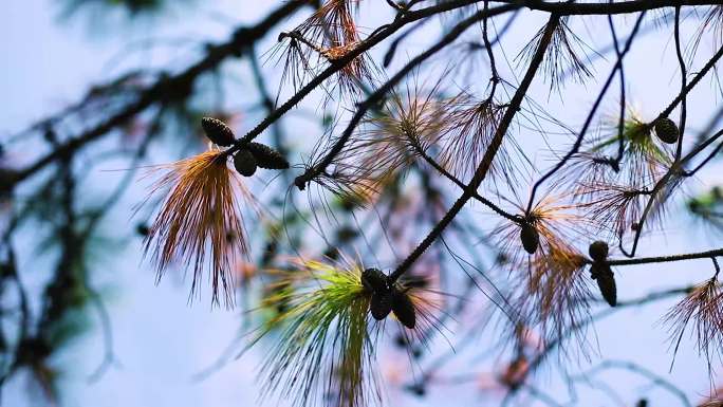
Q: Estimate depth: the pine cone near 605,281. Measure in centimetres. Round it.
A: 154 cm
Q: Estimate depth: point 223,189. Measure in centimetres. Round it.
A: 157 cm
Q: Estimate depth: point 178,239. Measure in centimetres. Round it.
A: 156 cm
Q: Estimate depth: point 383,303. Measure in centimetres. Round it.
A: 149 cm
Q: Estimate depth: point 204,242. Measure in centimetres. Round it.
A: 155 cm
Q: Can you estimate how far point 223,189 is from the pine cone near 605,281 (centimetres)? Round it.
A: 44 cm
